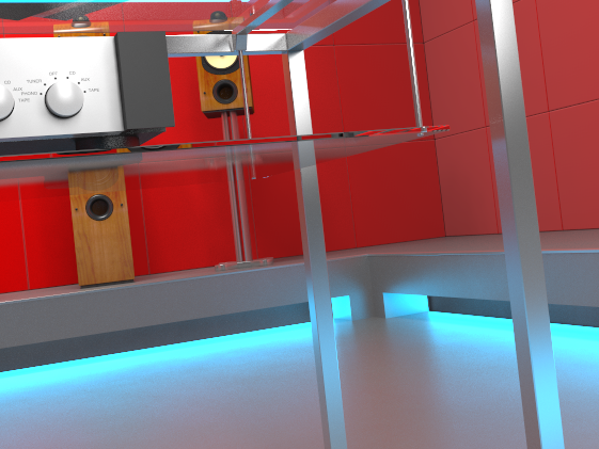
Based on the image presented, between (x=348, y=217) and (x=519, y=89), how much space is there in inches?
148

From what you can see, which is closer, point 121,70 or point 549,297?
point 121,70

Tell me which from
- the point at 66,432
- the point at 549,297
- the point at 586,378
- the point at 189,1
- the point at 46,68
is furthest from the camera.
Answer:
the point at 549,297

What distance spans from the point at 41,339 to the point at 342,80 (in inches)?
78.8

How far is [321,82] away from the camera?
4.58 m

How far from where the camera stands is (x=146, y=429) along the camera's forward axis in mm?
2114

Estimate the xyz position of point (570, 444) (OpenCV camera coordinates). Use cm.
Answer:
(44, 36, 153)

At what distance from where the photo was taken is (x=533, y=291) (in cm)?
84

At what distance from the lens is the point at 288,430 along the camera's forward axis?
1.91 m

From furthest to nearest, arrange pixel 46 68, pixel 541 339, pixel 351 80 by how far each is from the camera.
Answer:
pixel 351 80 → pixel 541 339 → pixel 46 68

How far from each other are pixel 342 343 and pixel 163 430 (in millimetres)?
1104

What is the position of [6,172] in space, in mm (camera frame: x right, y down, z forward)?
(-234, -43, 787)

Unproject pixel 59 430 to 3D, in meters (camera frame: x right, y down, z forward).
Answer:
(-0.54, 0.46, 2.23)

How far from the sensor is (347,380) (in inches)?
94.5

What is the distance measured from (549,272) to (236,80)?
5.60 feet

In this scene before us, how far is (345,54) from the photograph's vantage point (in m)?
4.63

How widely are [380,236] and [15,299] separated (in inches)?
72.9

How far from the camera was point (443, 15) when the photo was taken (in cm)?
456

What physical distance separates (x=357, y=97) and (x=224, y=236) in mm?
955

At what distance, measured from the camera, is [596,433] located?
157 centimetres

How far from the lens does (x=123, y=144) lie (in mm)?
800

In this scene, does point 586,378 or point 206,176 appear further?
point 586,378
